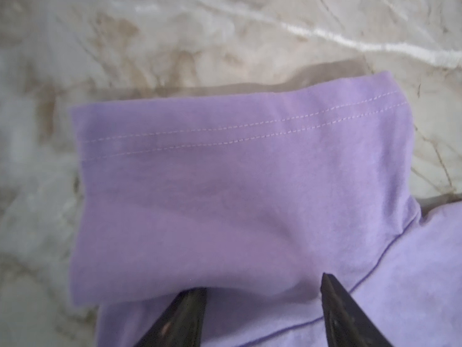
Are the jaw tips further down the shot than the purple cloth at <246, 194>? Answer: yes
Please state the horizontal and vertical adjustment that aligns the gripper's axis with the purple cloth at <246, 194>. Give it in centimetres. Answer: left by 0.7, up by 3.1
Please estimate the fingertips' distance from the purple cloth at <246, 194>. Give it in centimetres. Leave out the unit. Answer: 4.0
